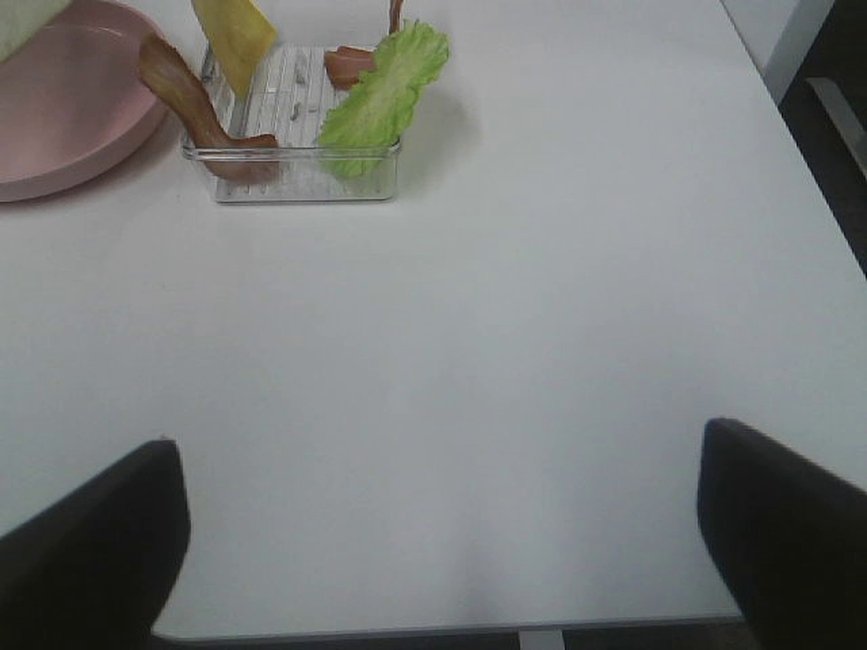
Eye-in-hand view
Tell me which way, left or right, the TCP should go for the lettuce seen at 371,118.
left
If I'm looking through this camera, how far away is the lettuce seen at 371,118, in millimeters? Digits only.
437
